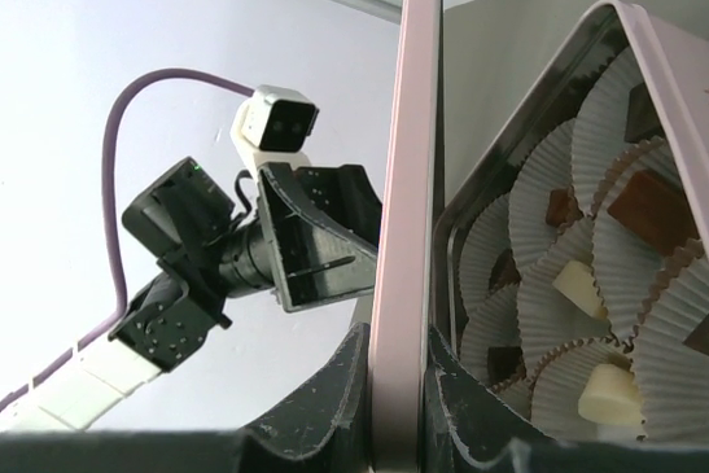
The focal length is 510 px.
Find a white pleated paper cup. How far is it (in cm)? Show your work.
Position in the image: (546, 171)
Opposite edges: (518, 268), (557, 127)
Size in pixels = √((557 - 518)² + (268 - 127)²) = 146 px
Physical size ≈ 7.9 cm
Distance from the camera = focal length · physical size / size in pixels = 510 · 7.9 / 146 = 27.6 cm
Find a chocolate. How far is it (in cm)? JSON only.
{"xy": [652, 207], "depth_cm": 19.4}
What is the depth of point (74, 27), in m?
0.641
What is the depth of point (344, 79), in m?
0.726
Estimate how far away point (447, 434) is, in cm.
7.2
